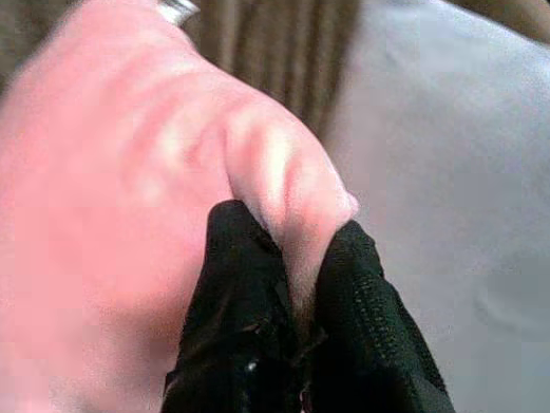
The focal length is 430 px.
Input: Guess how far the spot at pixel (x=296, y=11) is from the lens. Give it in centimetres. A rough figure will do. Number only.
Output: 40
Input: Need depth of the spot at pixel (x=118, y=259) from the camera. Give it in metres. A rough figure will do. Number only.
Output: 0.12
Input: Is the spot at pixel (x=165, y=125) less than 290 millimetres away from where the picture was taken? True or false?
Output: True
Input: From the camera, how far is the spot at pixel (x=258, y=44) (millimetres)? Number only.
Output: 404
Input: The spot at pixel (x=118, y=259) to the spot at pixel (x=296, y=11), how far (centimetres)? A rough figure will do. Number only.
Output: 35
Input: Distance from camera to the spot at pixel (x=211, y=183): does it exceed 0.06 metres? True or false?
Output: True
